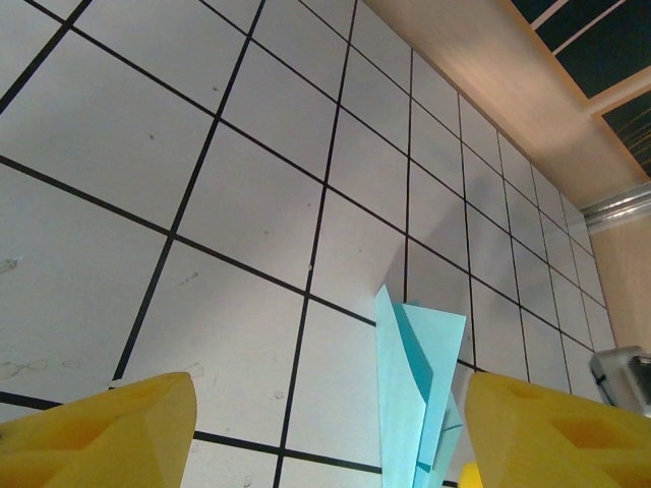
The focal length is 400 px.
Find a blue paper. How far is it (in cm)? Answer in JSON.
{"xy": [419, 340], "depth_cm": 29.7}
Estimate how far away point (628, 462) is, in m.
0.059
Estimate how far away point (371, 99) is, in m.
0.425
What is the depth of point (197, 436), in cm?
20.6
